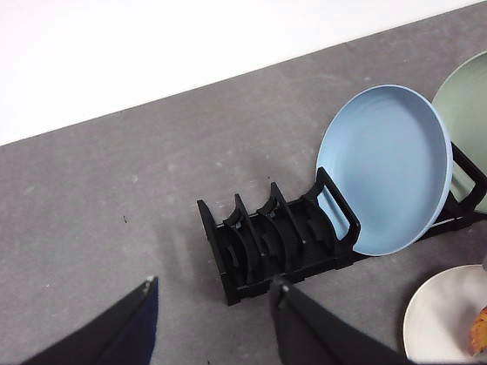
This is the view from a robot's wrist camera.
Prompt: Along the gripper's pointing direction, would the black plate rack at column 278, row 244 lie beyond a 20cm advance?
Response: Yes.

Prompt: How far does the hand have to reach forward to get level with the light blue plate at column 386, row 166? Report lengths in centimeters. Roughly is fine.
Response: 36

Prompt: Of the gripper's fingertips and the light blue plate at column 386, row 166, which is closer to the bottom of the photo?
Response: The gripper's fingertips.

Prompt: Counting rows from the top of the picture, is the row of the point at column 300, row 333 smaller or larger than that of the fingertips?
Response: Larger.

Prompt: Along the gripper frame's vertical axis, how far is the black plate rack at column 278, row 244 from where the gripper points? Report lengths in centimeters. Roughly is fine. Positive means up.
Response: -16

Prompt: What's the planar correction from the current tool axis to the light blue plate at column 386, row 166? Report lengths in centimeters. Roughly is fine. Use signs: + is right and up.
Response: [21, -5]

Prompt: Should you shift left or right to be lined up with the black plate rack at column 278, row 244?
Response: right

